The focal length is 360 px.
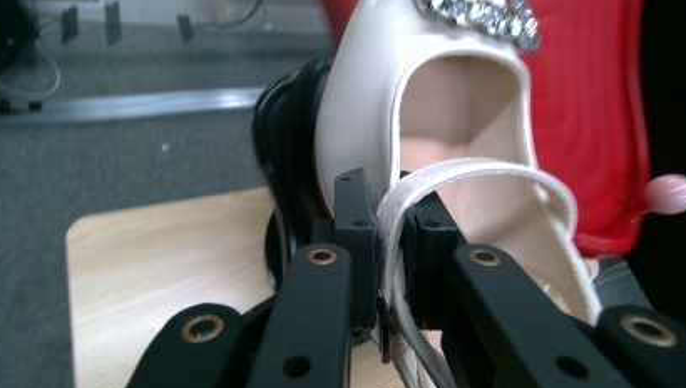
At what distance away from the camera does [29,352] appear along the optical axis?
89.7 cm

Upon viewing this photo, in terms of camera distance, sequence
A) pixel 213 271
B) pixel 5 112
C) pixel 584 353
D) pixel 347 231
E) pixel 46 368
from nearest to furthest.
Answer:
pixel 584 353 < pixel 347 231 < pixel 213 271 < pixel 46 368 < pixel 5 112

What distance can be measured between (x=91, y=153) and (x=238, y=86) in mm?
563

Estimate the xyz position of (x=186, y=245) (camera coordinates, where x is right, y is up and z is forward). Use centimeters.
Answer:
(-21.1, -6.9, 49.0)

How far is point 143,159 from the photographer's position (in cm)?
118.7

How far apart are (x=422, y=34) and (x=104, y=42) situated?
1561 millimetres

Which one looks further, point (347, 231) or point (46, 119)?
point (46, 119)

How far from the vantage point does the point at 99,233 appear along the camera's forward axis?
465 mm

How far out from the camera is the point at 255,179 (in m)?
1.274

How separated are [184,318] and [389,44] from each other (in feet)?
0.417

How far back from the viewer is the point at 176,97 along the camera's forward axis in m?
1.321

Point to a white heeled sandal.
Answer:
(365, 102)

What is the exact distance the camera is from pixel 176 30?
145.4 cm

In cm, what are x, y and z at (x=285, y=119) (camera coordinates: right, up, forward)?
(-5.8, 7.5, 36.6)

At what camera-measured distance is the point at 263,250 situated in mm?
518

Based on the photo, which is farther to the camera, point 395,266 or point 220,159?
point 220,159

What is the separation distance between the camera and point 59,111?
1167 mm

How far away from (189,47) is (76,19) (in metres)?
0.393
